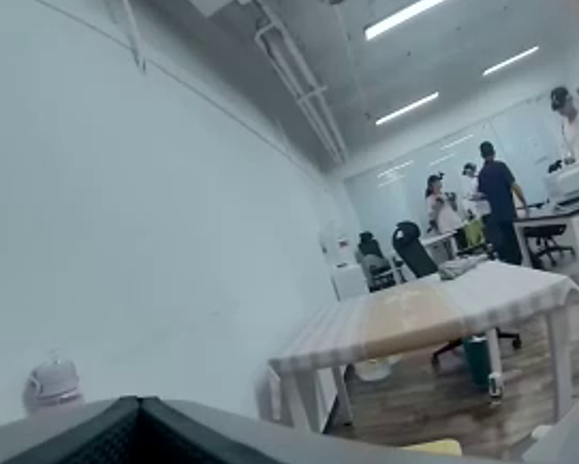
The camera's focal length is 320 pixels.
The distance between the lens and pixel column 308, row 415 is 69.7 in.
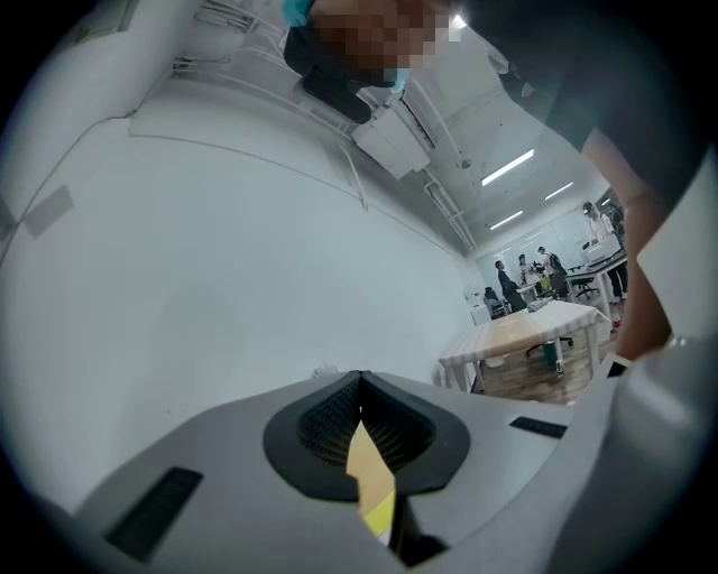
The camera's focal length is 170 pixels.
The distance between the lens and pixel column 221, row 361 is 15.2 in.
